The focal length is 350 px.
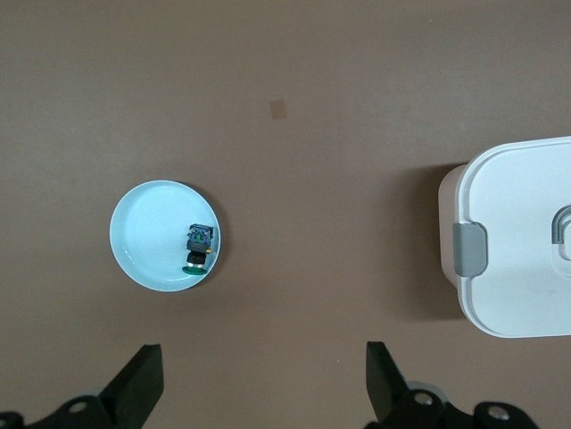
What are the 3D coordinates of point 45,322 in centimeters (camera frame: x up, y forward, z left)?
(-18.5, 61.3, 43.5)

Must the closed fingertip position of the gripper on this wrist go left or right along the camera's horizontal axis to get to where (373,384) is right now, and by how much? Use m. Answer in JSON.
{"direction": "right", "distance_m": 0.044}

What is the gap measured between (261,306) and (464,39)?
1.735 ft

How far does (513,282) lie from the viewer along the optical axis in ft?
1.33

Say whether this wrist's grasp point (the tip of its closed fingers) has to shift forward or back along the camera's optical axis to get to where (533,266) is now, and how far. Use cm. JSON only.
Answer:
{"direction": "forward", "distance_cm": 23.9}

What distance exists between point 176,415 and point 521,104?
2.558 ft

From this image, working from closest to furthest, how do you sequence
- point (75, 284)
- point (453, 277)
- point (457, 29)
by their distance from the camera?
1. point (453, 277)
2. point (457, 29)
3. point (75, 284)

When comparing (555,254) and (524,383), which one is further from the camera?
(524,383)

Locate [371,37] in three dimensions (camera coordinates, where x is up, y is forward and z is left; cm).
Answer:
(27.9, 52.9, -12.8)

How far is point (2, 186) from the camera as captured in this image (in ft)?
1.93

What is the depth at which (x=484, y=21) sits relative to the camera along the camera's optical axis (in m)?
0.52

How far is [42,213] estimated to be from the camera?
0.59 meters

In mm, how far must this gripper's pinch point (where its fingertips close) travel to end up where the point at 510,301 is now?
371

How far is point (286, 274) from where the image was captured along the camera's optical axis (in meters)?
0.58

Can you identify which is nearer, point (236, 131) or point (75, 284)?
point (236, 131)

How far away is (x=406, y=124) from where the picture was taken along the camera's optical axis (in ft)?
1.78

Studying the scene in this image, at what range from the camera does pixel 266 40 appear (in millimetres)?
538

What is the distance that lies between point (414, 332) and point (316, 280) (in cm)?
18.7

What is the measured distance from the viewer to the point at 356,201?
1.835 ft

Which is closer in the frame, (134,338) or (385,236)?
(385,236)

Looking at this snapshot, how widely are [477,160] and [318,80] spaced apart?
0.27 m

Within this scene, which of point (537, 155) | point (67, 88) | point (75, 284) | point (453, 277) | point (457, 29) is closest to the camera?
point (537, 155)

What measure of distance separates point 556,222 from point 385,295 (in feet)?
0.86

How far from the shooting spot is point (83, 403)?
0.10m

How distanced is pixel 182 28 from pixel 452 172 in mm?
469

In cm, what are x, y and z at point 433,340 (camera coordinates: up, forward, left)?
(-20.5, 57.9, -24.4)

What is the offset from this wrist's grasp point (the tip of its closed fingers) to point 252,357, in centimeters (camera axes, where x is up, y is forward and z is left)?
(-17.9, 43.5, 5.3)
